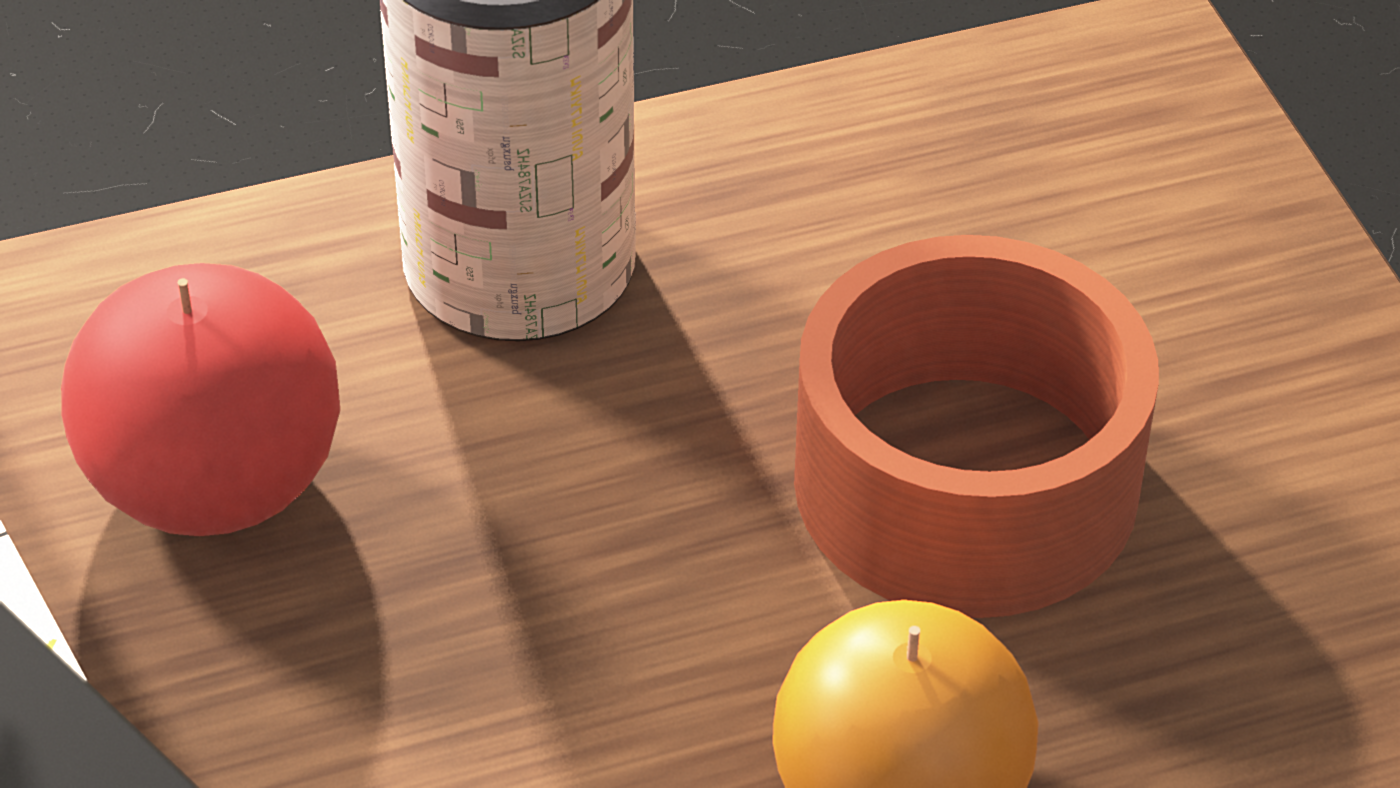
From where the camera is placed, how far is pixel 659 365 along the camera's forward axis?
0.875 metres

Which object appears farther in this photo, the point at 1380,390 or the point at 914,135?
the point at 914,135

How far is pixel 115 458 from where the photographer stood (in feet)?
2.603

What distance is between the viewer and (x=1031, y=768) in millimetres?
747

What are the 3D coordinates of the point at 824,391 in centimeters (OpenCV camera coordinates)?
(3.2, -0.1, 80.4)

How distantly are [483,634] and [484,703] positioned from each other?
22 millimetres

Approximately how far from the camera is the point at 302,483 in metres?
0.814

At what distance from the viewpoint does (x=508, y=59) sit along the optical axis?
2.624ft

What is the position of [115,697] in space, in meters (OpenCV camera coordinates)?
(-0.147, 0.077, 0.796)

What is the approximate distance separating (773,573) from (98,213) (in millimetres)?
1153

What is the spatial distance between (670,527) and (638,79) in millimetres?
1176

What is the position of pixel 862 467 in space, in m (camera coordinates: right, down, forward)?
(0.041, 0.018, 0.790)

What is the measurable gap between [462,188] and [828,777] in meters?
0.200

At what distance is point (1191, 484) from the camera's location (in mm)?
847

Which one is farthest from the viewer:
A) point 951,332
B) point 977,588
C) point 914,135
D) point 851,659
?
point 914,135

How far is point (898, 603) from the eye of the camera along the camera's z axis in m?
0.753

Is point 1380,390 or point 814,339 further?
point 1380,390

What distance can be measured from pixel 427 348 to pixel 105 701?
36.3 centimetres

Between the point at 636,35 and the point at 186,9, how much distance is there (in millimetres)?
291

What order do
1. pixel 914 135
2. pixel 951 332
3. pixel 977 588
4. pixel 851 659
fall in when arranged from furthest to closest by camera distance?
pixel 914 135 > pixel 951 332 > pixel 977 588 > pixel 851 659

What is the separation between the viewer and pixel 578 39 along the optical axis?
0.803 metres

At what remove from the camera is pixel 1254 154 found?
935mm
